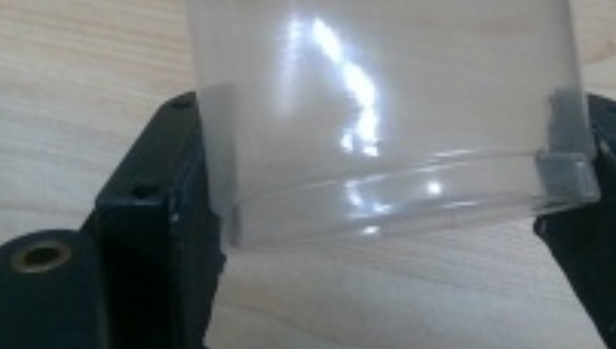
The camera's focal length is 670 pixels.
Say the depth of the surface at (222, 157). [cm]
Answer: The surface at (222, 157) lies at roughly 8.0 cm from the camera.
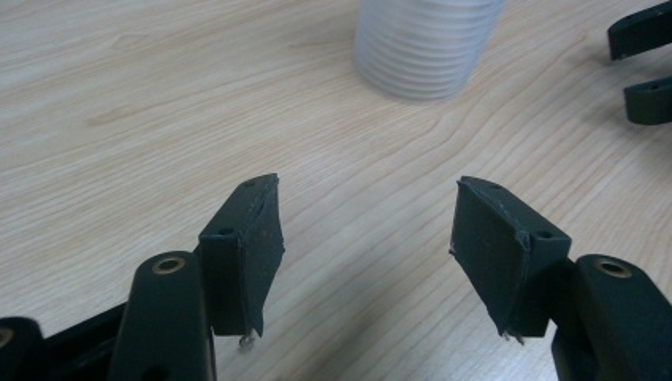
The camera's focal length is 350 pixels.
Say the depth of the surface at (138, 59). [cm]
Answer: The surface at (138, 59) lies at roughly 19.4 cm from the camera.
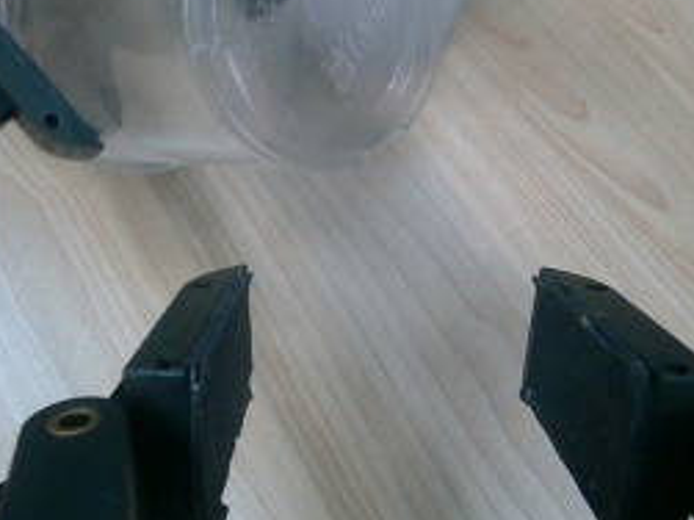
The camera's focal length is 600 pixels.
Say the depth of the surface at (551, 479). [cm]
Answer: The surface at (551, 479) lies at roughly 20.5 cm from the camera.
